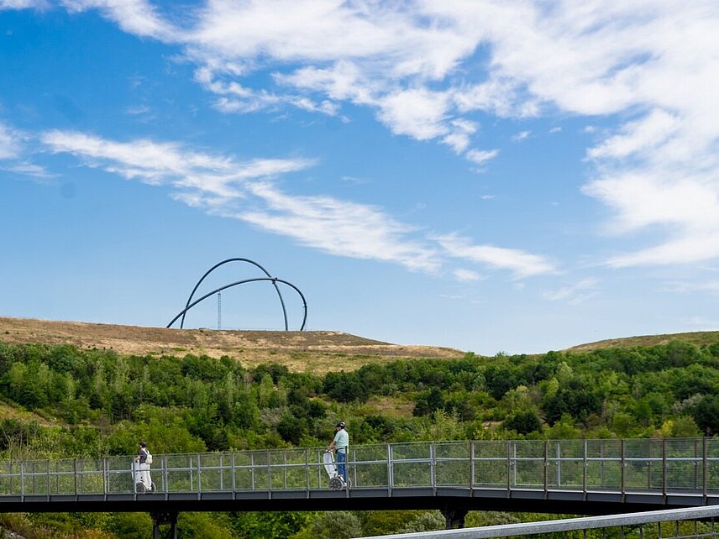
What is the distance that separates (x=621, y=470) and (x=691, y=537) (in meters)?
20.6

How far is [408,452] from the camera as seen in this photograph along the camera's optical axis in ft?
99.7

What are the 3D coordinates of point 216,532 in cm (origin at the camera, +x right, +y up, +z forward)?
(-1002, -1843, 7229)

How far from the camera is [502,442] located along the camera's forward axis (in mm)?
28133

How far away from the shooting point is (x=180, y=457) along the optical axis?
3696cm

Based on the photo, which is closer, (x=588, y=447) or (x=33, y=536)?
(x=588, y=447)

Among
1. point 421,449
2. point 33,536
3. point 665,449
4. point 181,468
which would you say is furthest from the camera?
point 33,536

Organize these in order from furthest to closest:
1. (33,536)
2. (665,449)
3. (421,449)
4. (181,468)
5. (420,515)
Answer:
(420,515)
(33,536)
(181,468)
(421,449)
(665,449)

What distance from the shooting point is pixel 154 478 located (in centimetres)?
3750

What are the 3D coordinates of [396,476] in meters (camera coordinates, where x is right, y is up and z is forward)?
(1.08, -6.03, 30.32)

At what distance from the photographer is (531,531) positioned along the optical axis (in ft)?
16.1

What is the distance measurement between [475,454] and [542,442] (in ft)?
8.18

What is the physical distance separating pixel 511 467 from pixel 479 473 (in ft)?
4.00

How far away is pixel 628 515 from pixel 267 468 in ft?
95.7

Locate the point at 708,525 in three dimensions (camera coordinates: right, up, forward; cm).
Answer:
(253, -186, 768)

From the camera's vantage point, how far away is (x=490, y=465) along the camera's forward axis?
28715 mm

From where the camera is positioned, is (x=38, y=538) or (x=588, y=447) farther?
(x=38, y=538)

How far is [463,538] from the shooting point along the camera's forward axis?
4483mm

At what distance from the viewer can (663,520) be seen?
525cm

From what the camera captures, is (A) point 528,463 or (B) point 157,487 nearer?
(A) point 528,463

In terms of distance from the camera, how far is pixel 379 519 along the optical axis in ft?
211

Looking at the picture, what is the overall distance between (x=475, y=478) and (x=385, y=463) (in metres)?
2.86

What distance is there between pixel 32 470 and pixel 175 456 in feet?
27.8
